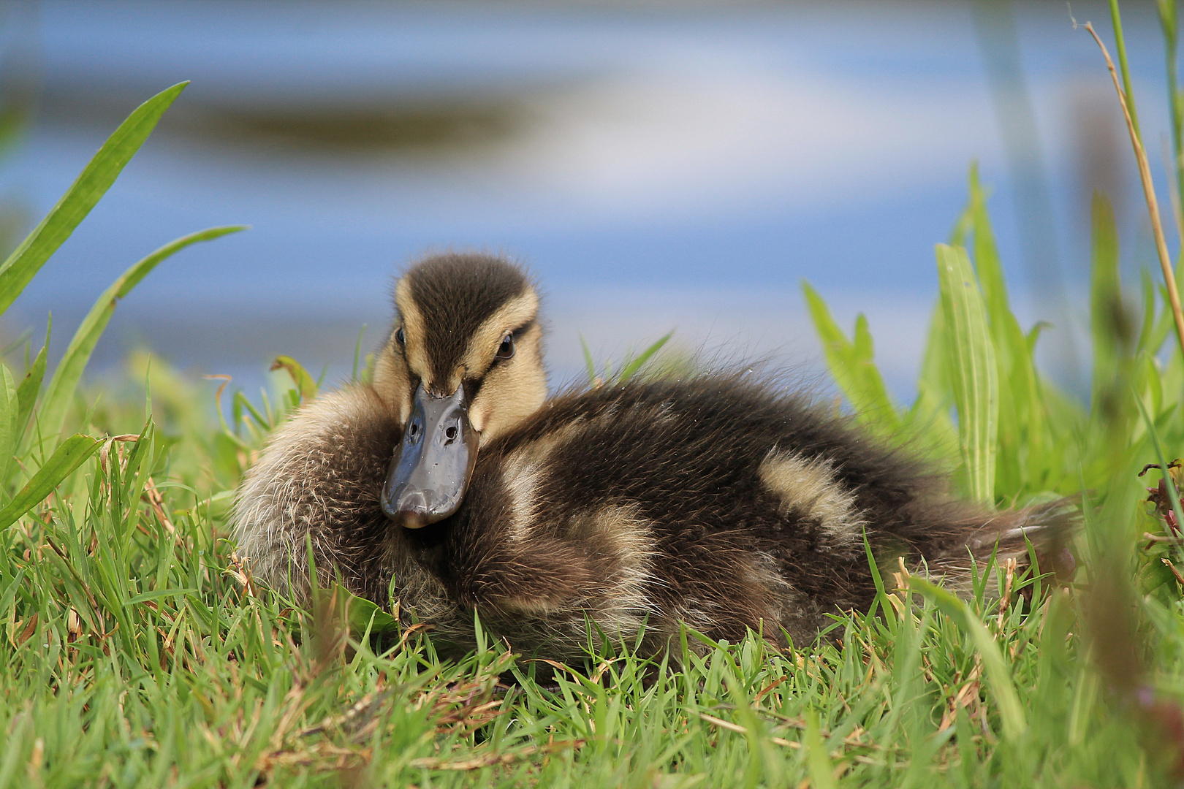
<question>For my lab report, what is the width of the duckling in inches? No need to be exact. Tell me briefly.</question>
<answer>I'd estimate 3 inches.</answer>
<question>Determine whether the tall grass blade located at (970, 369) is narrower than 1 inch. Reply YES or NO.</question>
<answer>YES</answer>
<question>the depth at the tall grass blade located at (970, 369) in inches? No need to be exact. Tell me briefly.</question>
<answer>Roughly 14 inches from the viewpoint.</answer>
